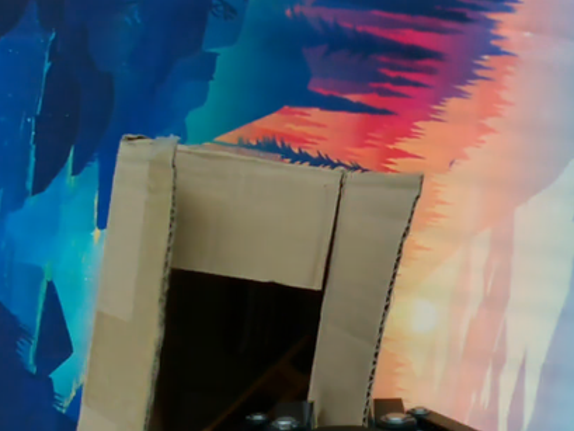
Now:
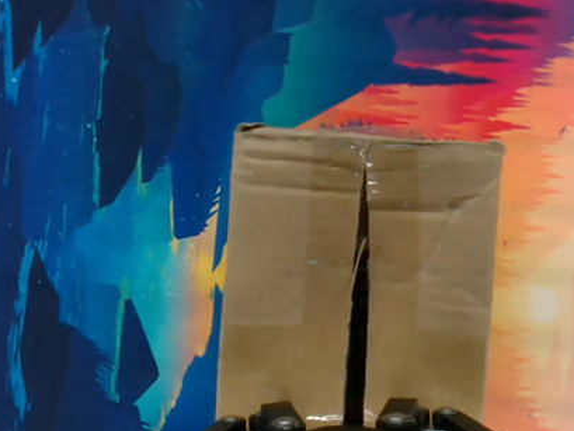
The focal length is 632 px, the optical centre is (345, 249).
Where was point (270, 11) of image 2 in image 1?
[201, 31]
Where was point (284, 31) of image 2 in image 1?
[212, 51]
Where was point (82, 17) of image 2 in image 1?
[31, 21]
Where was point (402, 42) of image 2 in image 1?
[316, 71]
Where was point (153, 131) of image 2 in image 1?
[86, 129]
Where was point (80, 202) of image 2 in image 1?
[15, 189]
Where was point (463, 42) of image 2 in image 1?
[371, 76]
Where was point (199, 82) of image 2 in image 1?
[132, 89]
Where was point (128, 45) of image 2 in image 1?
[70, 50]
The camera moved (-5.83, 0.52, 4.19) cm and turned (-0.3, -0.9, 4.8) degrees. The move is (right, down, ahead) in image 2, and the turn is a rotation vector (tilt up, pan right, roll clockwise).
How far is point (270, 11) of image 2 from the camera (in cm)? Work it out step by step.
In image 1: (201, 31)
Lens distortion: small
With the camera's turn undone = (201, 31) rotated by (0.3, 0.9, -4.8) degrees = (193, 40)
Disparity in x = 193 - 270 = -77 px
Pixels from centre = 193 - 345 = -152 px
Depth = (focal length * move right - pixels from centre * move ahead) / disparity = (632 * (-5.83) - (-152) * 4.19) / (-77) = (-3684.56 - (-636.88)) / (-77) = -3047.68 / (-77) = 39.6 cm
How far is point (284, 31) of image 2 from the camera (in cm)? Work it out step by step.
In image 1: (212, 51)
Lens distortion: small
With the camera's turn undone = (212, 51) rotated by (0.3, 0.9, -4.8) degrees = (206, 59)
Disparity in x = 206 - 284 = -78 px
Pixels from centre = 206 - 345 = -139 px
Depth = (focal length * move right - pixels from centre * move ahead) / disparity = (632 * (-5.83) - (-139) * 4.19) / (-78) = (-3684.56 - (-582.41)) / (-78) = -3102.15 / (-78) = 39.8 cm
